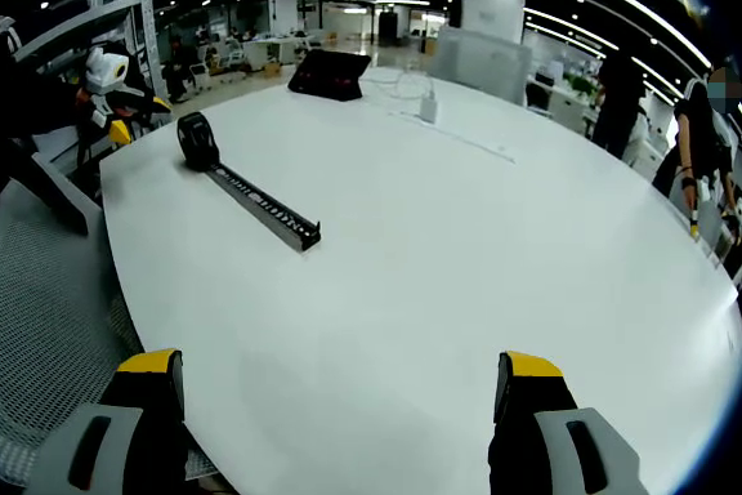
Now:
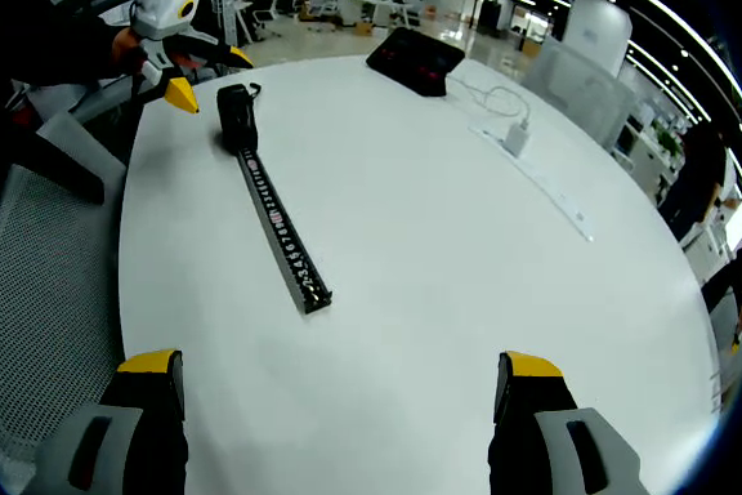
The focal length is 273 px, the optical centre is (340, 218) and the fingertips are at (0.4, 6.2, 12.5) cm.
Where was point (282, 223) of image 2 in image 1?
[261, 198]
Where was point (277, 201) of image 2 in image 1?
[251, 187]
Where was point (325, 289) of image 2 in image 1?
[312, 226]
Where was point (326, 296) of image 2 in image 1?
[315, 231]
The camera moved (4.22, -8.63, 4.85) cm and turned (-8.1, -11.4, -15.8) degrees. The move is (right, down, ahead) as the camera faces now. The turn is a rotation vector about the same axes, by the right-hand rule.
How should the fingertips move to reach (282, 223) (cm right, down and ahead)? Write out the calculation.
In image 1: (261, 198)
Lens distortion: small
With the camera's turn undone = (261, 198) rotated by (8.1, 11.4, 15.8) degrees = (329, 147)
Shift in y = 147 - 223 = -76 px
Pixels from centre = 147 - 218 = -71 px
Depth = (focal length * move down - pixels from centre * move ahead) / shift = (273 * (-8.63) - (-71) * 4.85) / (-76) = (-2355.99 - (-344.35)) / (-76) = -2011.64 / (-76) = 26.5 cm
Right of the camera = (x - centre x) * depth / focal length = (282 - 340) * 26.5 / 273 = -5.6 cm
Down from the camera = (y - centre y) * depth / focal length = (223 - 218) * 26.5 / 273 = 0.5 cm
Offset = (right, down, depth) - fingertips = (-5.6, 0.5, 26.5) - (0.4, 6.2, 12.5) = (-6.0, -5.7, 14.0) cm
Between the fingers? no
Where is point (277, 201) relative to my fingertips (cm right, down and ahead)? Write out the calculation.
In image 1: (251, 187)
Lens distortion: small
With the camera's turn undone = (251, 187) rotated by (8.1, 11.4, 15.8) degrees = (323, 134)
Shift in y = 134 - 201 = -67 px
Pixels from centre = 134 - 218 = -84 px
Depth = (focal length * move down - pixels from centre * move ahead) / shift = (273 * (-8.63) - (-84) * 4.85) / (-67) = (-2355.99 - (-407.4)) / (-67) = -1948.59 / (-67) = 29.1 cm
Right of the camera = (x - centre x) * depth / focal length = (277 - 340) * 29.1 / 273 = -6.7 cm
Down from the camera = (y - centre y) * depth / focal length = (201 - 218) * 29.1 / 273 = -1.8 cm
Offset = (right, down, depth) - fingertips = (-6.7, -1.8, 29.1) - (0.4, 6.2, 12.5) = (-7.1, -8.0, 16.6) cm
Between the fingers? no
